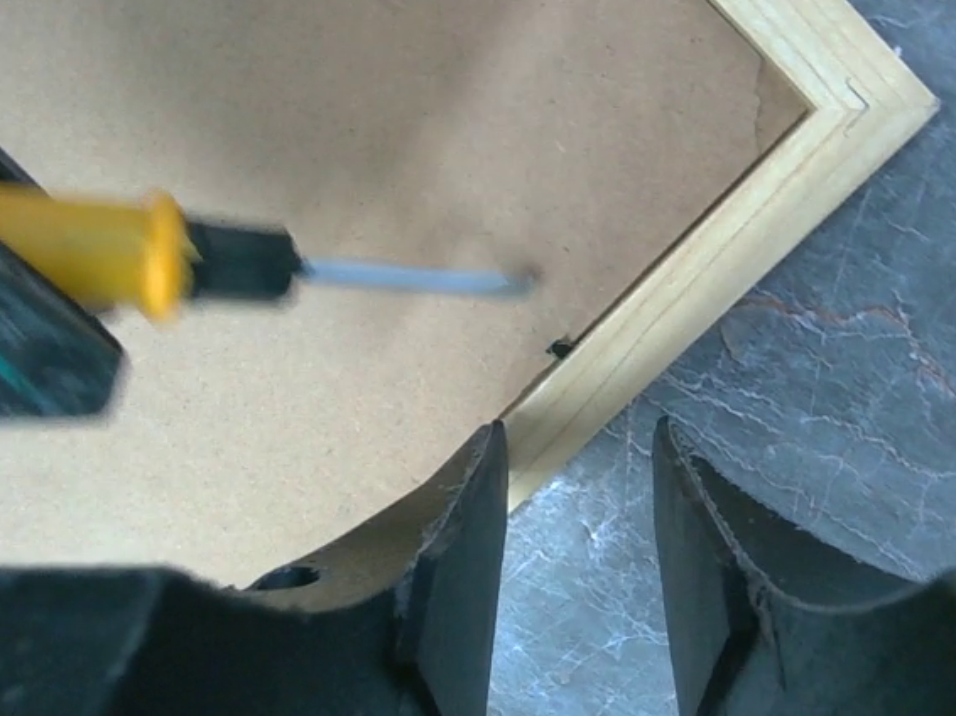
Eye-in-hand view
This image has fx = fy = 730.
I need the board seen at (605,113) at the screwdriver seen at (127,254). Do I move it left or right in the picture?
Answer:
left
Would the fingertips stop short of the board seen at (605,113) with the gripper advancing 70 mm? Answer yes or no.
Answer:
no
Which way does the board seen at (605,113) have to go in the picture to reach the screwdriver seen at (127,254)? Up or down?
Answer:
down
